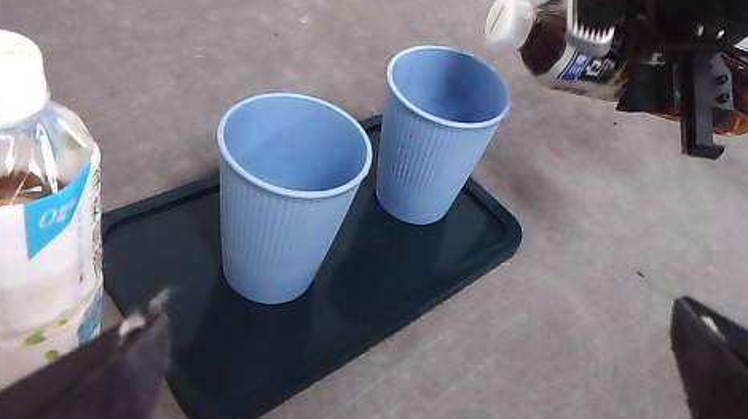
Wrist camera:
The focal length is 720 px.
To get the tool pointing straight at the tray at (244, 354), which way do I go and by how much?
left by 10.1 cm and down by 18.3 cm
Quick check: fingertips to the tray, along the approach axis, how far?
approximately 23.9 cm
